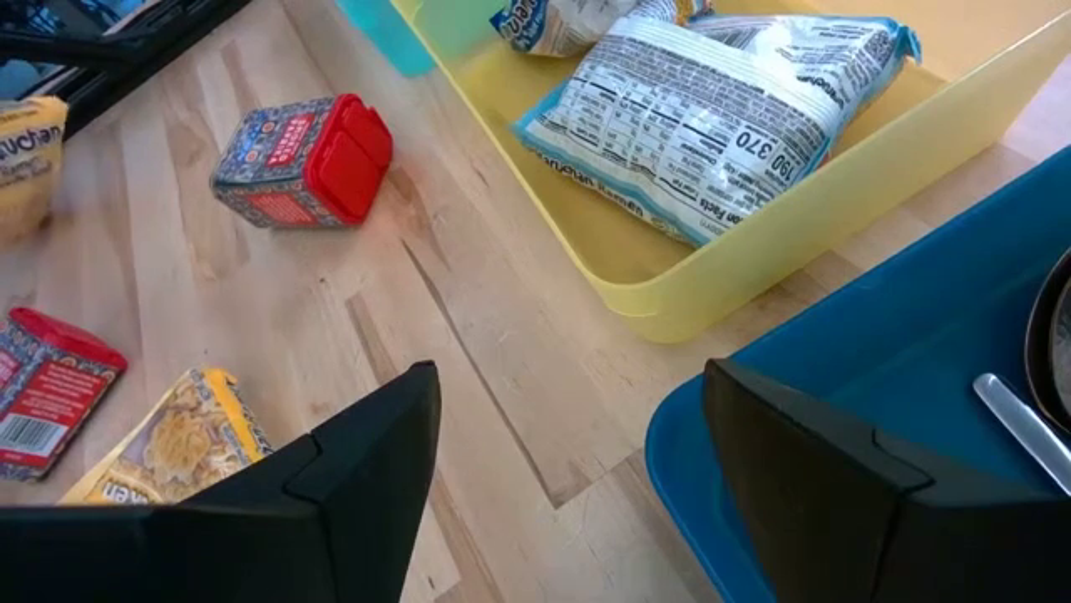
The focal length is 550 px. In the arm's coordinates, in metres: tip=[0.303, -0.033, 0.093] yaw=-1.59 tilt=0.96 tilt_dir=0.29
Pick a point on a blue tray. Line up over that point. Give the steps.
Blue tray: pixel (887, 350)
Spot straight below the gripper: (631, 439)
Error right in the image ~ 0.074 m
Error up in the image ~ 0.036 m
Image right, in the arm's axes = (cos(yaw), sin(yaw)) = (cos(-1.59), sin(-1.59)) = (-0.019, -1.000)
Image up, in the arm's axes = (-sin(yaw), cos(yaw)) = (1.000, -0.019)
Move = error right * image right + error up * image up = 0.074 * (-0.019, -1.000) + 0.036 * (1.000, -0.019) = (0.035, -0.075) m
Goal = tip + move = (0.303, -0.033) + (0.035, -0.075) = (0.338, -0.108) m
Distance to move = sqrt(0.035**2 + (-0.075)**2) = 0.083 m
Lined up before moving (within 0.02 m)? 0.083 >= 0.02, so no
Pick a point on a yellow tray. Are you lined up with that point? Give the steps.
Yellow tray: pixel (949, 106)
Spot straight below the gripper: (631, 439)
Error right in the image ~ 0.102 m
Error up in the image ~ 0.092 m
Image right, in the arm's axes = (cos(yaw), sin(yaw)) = (cos(-1.59), sin(-1.59)) = (-0.019, -1.000)
Image up, in the arm's axes = (-sin(yaw), cos(yaw)) = (1.000, -0.019)
Move = error right * image right + error up * image up = 0.102 * (-0.019, -1.000) + 0.092 * (1.000, -0.019) = (0.090, -0.104) m
Goal = tip + move = (0.303, -0.033) + (0.090, -0.104) = (0.393, -0.137) m
Distance to move = sqrt(0.090**2 + (-0.104)**2) = 0.138 m
Lined up (within 0.02 m)? 0.138 >= 0.02, so no
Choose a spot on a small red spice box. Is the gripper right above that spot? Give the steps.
Small red spice box: pixel (298, 175)
Spot straight below the gripper: (631, 439)
Error right in the image ~ -0.163 m
Error up in the image ~ 0.158 m
Image right, in the arm's axes = (cos(yaw), sin(yaw)) = (cos(-1.59), sin(-1.59)) = (-0.019, -1.000)
Image up, in the arm's axes = (-sin(yaw), cos(yaw)) = (1.000, -0.019)
Move = error right * image right + error up * image up = -0.163 * (-0.019, -1.000) + 0.158 * (1.000, -0.019) = (0.161, 0.160) m
Goal = tip + move = (0.303, -0.033) + (0.161, 0.160) = (0.464, 0.127) m
Distance to move = sqrt(0.161**2 + 0.160**2) = 0.227 m
Lined up (within 0.02 m)? 0.227 >= 0.02, so no
